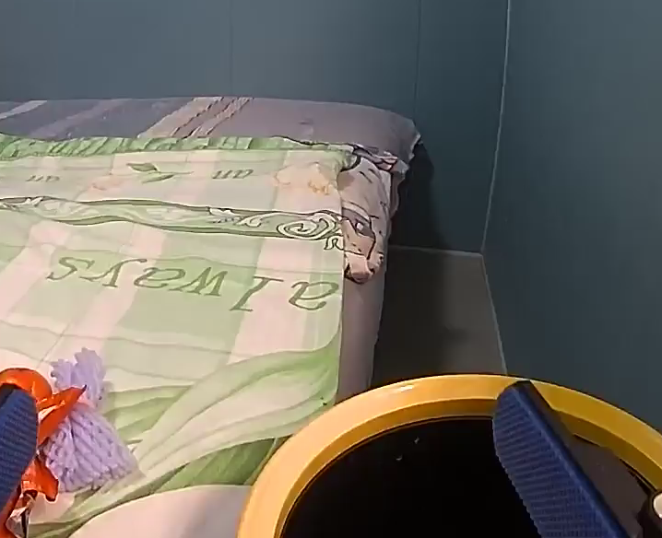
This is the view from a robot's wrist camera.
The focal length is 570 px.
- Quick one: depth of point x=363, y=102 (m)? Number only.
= 1.741
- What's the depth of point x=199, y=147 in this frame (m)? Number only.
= 1.044
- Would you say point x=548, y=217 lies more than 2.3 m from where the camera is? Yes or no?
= no
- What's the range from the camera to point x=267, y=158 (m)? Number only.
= 0.950
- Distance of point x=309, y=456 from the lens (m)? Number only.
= 0.304
